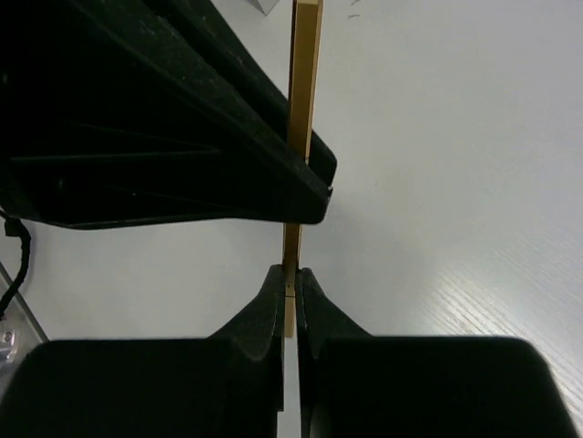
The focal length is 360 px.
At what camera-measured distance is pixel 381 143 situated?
312mm

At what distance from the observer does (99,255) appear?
386 mm

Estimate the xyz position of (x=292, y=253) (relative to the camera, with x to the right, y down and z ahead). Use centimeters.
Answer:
(-0.2, 1.1, 13.2)

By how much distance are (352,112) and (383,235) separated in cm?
11.6

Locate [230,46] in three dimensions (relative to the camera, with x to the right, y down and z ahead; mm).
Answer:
(-17, -45, 90)

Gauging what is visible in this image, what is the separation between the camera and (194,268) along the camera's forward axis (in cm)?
34.7

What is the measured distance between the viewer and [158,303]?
1.158 ft

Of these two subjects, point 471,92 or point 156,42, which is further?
point 471,92

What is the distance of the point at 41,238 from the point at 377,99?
40.7 centimetres

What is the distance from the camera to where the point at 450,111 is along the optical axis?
0.298 metres

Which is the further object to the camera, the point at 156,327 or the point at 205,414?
the point at 156,327

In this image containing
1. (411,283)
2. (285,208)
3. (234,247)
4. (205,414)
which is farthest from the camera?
(234,247)

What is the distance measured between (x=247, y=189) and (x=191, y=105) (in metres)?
0.028

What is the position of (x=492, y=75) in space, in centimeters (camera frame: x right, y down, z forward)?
(16.0, -12.2, 29.3)

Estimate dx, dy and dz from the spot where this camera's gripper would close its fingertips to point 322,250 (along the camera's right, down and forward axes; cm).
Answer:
(2.4, 0.2, 16.2)

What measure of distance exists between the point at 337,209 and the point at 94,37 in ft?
0.846

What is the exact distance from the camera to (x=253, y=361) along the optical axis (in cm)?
4.2

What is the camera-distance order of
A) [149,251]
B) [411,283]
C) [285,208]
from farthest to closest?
1. [149,251]
2. [411,283]
3. [285,208]

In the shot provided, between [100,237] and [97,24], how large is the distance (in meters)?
0.375

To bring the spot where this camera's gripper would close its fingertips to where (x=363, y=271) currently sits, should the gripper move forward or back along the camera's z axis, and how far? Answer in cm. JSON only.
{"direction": "forward", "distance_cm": 14.8}

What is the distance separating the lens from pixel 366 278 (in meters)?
0.295

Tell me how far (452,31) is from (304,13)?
29.5cm

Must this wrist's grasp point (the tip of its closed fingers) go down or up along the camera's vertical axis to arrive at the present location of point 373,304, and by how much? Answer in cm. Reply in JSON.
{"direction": "down", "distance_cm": 4.4}

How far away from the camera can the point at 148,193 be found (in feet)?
0.332

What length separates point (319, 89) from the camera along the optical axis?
1.115ft

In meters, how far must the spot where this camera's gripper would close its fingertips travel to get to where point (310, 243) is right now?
0.167

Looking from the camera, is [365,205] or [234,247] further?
[234,247]
